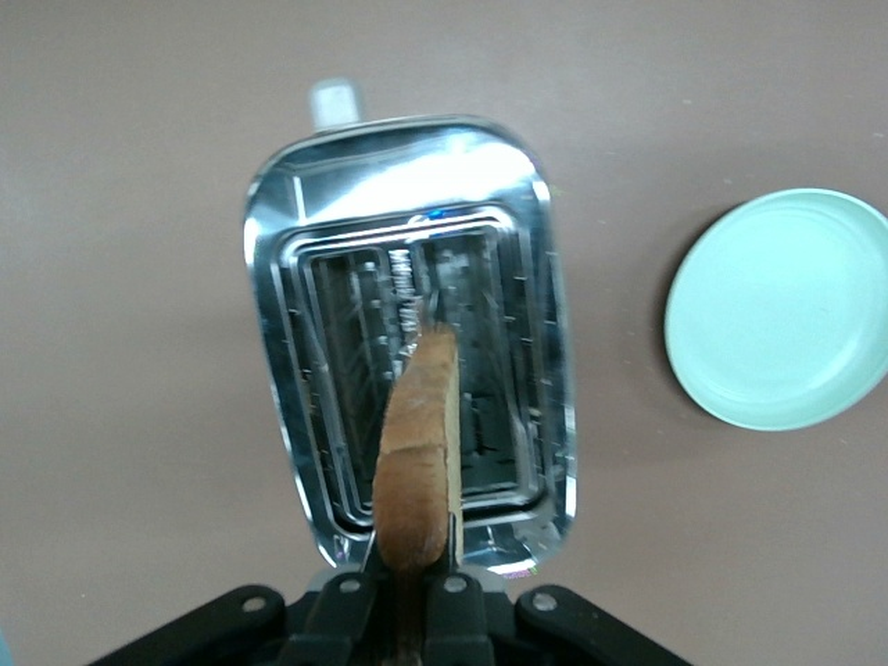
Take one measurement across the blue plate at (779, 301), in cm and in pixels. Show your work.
Actual size: about 19.7 cm
Edges: (776, 193), (776, 429)
Apparent size = 429 - 193 = 236 px
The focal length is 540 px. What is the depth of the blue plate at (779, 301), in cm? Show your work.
Depth = focal length * actual size / apparent size = 540 * 19.7 / 236 = 45.1 cm
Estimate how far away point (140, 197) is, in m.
0.42
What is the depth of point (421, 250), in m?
0.26
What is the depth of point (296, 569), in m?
0.50
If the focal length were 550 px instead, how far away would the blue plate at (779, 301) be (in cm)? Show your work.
Depth = focal length * actual size / apparent size = 550 * 19.7 / 236 = 45.9 cm
